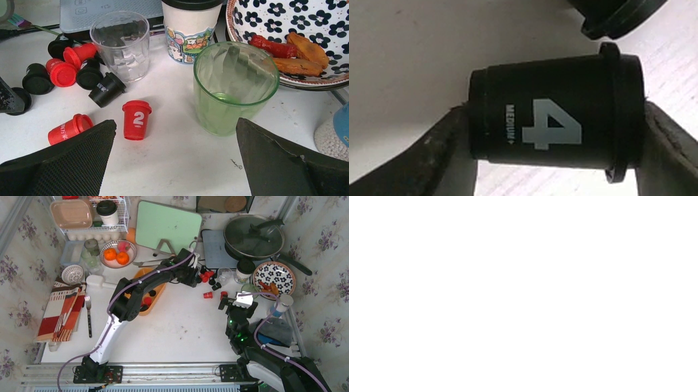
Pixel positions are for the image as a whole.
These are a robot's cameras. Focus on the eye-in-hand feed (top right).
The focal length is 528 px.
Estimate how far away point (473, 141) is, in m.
0.13
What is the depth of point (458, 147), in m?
0.11
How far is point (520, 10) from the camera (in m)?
0.15
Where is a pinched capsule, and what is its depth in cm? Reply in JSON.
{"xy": [555, 112], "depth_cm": 12.5}
